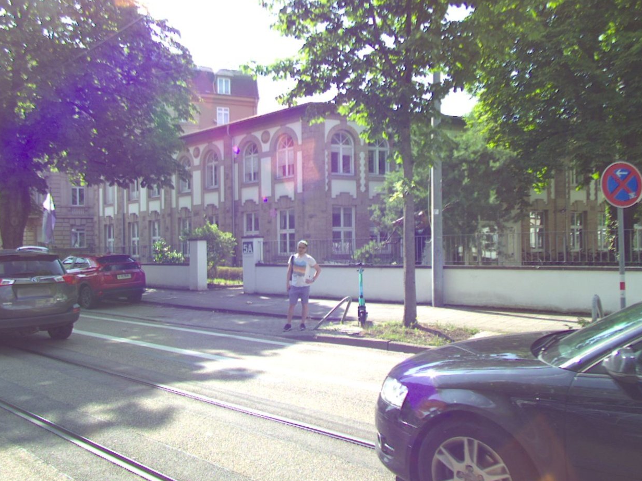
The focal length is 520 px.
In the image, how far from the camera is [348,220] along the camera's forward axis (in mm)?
25411

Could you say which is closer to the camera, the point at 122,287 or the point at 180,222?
the point at 122,287

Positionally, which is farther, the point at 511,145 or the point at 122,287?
the point at 511,145

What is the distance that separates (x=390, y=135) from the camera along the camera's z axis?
30.3ft

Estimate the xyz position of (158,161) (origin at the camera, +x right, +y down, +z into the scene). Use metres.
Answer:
(-5.66, -2.69, 17.85)

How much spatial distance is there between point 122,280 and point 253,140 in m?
12.7

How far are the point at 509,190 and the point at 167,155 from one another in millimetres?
12741

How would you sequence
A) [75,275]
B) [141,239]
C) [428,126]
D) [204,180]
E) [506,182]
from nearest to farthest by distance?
1. [75,275]
2. [428,126]
3. [506,182]
4. [204,180]
5. [141,239]

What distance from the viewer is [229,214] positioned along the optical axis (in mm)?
27210

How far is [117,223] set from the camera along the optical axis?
112ft

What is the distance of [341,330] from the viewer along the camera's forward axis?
999 cm

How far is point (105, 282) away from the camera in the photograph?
14996 millimetres

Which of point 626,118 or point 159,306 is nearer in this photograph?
point 159,306

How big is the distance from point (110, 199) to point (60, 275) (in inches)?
1153

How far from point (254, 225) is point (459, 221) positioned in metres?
11.4

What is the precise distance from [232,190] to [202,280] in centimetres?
865

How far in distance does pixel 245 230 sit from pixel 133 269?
11498 mm

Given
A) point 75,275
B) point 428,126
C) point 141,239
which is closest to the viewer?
point 75,275

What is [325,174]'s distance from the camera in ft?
78.8

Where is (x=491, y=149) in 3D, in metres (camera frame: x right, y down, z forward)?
(5.93, -3.09, 18.64)

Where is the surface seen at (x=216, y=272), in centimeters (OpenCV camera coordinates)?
(-421, 124, 2067)

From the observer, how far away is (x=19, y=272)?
7731 mm

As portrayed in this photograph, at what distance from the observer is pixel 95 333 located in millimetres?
10296
